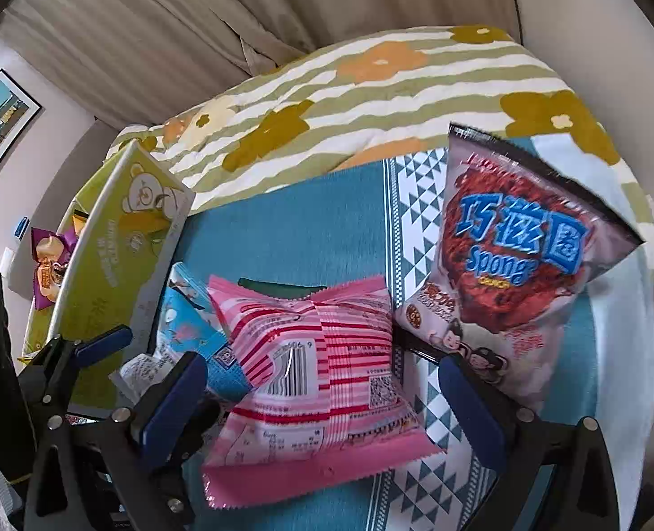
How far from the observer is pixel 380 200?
20.9 cm

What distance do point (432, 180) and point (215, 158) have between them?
72.7 centimetres

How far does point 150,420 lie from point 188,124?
1.220 metres

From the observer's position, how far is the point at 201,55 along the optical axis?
91.2 centimetres

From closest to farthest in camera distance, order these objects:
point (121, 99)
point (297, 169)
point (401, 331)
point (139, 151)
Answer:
point (401, 331) → point (139, 151) → point (297, 169) → point (121, 99)

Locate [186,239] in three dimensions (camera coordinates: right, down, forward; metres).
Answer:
(-0.167, -0.033, 0.298)

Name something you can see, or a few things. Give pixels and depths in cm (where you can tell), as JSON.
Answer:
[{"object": "blue snack packet", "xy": [194, 330]}, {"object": "pink striped packet", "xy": [316, 388]}, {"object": "green box", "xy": [114, 258], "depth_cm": 20.9}, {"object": "Spong bag", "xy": [517, 258], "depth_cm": 9.0}, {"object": "striped green quilt", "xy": [365, 106], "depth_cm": 56.9}]

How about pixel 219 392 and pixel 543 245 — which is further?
pixel 219 392

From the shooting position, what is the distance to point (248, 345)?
0.120m

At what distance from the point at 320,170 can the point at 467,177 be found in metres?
0.436

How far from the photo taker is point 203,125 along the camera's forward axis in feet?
2.870

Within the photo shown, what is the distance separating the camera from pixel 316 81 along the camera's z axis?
71.0cm

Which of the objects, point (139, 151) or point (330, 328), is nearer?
point (330, 328)

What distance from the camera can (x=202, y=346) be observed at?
142 mm

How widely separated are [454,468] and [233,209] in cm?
30.0

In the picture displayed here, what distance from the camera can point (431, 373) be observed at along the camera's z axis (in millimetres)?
140

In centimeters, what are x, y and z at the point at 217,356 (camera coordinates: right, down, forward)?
(-6.1, 5.0, 14.0)

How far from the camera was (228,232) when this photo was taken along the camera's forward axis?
0.876 ft
